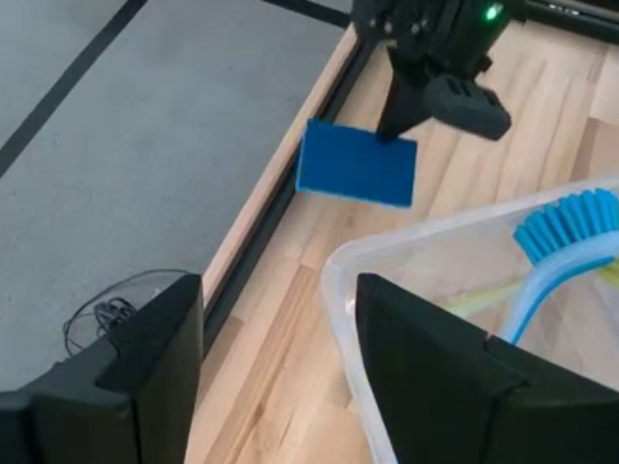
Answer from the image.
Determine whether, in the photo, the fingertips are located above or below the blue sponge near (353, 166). below
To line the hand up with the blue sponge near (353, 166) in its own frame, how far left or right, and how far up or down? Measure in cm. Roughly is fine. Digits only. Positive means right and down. (9, 5)
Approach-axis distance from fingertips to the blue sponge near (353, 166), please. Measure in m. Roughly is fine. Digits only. 0.33
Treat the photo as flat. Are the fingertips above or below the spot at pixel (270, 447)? above
